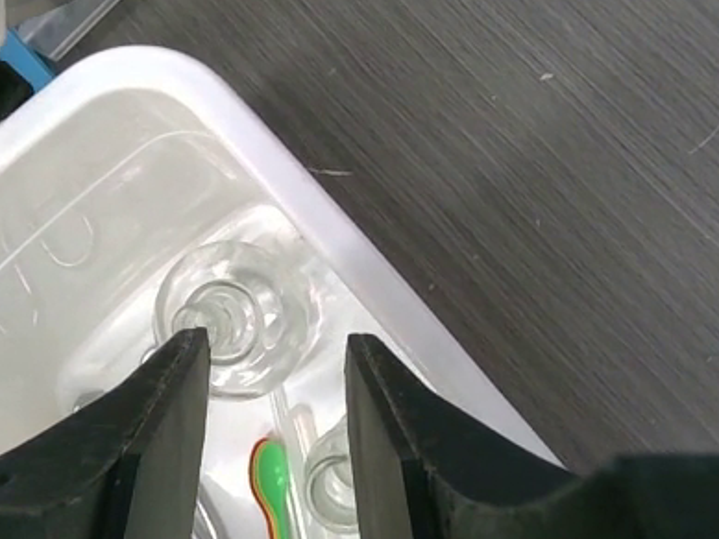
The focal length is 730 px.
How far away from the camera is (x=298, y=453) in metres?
0.394

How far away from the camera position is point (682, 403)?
1.222 feet

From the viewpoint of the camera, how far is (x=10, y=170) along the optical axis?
9.41 inches

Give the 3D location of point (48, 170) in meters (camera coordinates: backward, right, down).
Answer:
(-0.253, -0.113, -0.036)

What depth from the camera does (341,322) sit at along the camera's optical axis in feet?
1.287

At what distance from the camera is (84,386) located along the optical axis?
0.413 metres

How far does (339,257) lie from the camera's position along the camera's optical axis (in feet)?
0.707

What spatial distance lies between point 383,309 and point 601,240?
0.205m

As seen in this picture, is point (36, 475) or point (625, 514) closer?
point (625, 514)

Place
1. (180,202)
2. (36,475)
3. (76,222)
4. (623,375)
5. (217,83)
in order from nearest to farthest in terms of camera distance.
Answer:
(36,475), (217,83), (76,222), (180,202), (623,375)

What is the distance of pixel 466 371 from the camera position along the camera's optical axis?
0.689ft

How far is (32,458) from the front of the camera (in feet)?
0.257

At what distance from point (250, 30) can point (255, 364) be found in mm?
195

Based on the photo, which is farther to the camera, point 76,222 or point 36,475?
point 76,222

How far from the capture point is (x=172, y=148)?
283 millimetres

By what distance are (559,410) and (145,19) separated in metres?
0.319

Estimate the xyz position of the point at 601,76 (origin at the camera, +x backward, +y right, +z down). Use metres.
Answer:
(-0.383, 0.123, -0.099)

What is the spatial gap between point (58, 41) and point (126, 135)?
19.6 cm

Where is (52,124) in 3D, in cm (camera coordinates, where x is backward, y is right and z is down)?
(-23.2, -10.2, -4.8)

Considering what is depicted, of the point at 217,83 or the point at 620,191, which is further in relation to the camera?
the point at 620,191

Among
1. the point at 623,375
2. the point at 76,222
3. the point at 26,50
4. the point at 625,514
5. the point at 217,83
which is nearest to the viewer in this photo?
the point at 625,514

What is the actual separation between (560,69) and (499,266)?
0.107 metres

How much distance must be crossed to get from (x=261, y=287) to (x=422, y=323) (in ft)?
0.487
